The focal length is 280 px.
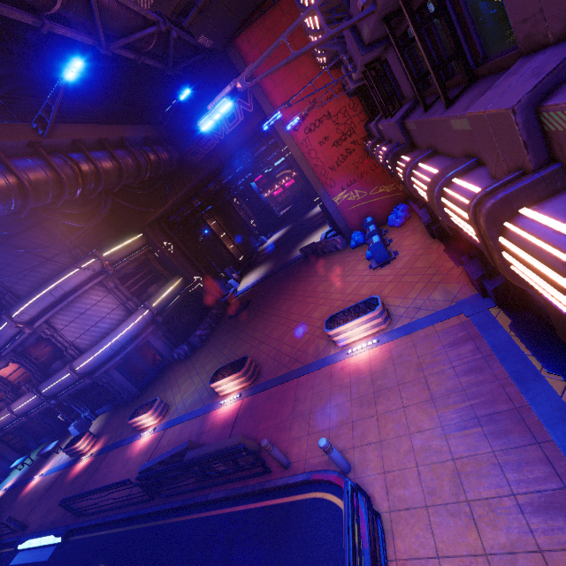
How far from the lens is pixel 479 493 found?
4.80m

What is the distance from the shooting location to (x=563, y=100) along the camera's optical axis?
1.83 metres

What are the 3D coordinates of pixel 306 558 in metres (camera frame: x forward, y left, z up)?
(5.80, -0.48, -5.65)

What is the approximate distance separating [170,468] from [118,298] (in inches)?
563

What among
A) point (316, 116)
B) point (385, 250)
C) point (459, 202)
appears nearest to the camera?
point (459, 202)

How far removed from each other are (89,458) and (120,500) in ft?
27.0

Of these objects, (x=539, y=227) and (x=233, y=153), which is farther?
(x=233, y=153)

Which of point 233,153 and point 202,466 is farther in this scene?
point 233,153

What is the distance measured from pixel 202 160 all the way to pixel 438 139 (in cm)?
1765

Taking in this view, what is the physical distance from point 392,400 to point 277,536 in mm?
4150

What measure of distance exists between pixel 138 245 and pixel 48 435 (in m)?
19.2

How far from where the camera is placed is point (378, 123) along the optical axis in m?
10.4

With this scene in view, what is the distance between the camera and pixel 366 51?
19.5ft

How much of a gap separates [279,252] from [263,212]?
2220cm

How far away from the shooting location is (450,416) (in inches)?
240

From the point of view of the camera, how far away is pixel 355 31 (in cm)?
581

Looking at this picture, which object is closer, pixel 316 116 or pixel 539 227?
pixel 539 227

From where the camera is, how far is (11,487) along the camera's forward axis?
21203 mm

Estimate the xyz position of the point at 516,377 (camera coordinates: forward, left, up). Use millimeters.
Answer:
(5883, -4863, -1958)

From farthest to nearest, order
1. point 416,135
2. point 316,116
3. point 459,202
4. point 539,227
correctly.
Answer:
point 316,116 → point 416,135 → point 459,202 → point 539,227

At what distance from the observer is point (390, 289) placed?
1134 centimetres

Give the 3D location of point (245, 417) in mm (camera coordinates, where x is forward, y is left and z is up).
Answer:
(10492, 1393, -5000)

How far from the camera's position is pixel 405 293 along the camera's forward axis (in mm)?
10539
